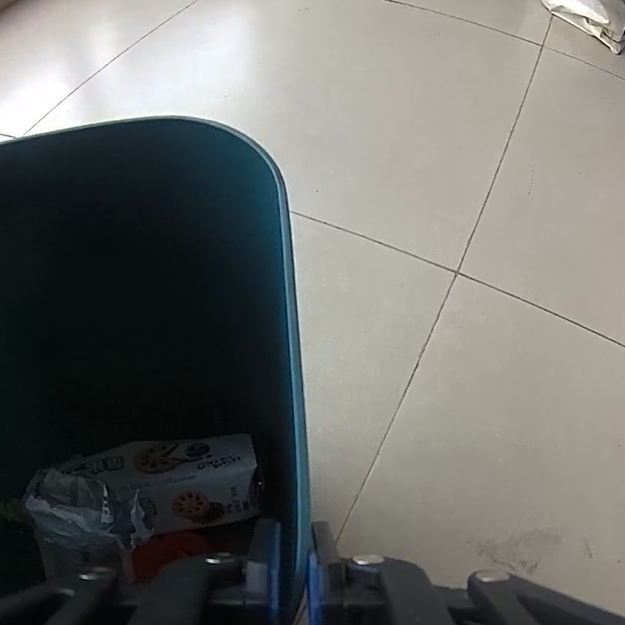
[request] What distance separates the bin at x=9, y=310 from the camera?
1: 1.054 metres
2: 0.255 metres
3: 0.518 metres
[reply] 2: 0.255 metres
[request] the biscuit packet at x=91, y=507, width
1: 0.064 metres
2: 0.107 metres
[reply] 1: 0.064 metres
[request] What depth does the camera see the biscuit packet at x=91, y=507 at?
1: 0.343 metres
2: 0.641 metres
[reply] 1: 0.343 metres
